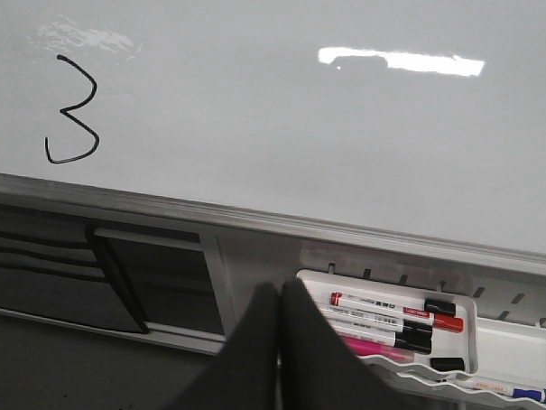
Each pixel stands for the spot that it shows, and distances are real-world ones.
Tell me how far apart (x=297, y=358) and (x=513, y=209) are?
332mm

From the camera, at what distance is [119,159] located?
405mm

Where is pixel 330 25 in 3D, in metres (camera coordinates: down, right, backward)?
(-0.136, 0.044, -0.334)

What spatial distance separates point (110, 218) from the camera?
46.8 cm

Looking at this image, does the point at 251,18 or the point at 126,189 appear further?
the point at 126,189

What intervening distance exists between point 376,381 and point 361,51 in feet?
1.00

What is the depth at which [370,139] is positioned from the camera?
1.166 feet

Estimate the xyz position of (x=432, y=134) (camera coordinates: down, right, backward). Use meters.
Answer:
(-0.056, 0.126, -0.345)

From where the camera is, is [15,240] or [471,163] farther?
[15,240]

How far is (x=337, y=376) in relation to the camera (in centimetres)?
7.2

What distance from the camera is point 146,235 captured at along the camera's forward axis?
526 mm

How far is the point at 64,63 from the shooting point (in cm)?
38.7

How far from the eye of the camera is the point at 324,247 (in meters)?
0.41

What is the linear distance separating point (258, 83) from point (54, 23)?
18.2cm

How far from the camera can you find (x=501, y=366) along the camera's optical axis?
49.4 cm

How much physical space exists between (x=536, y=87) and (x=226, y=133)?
240 mm

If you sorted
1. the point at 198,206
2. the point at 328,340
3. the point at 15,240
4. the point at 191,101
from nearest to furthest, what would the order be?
the point at 328,340
the point at 191,101
the point at 198,206
the point at 15,240

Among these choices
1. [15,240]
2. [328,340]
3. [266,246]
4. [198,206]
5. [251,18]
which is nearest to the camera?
[328,340]

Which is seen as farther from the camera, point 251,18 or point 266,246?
point 266,246

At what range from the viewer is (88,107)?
1.296 ft

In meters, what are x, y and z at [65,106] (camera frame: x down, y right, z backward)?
(-0.088, -0.185, -0.399)

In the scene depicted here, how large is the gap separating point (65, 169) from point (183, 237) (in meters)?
0.15

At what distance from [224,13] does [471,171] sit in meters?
0.23
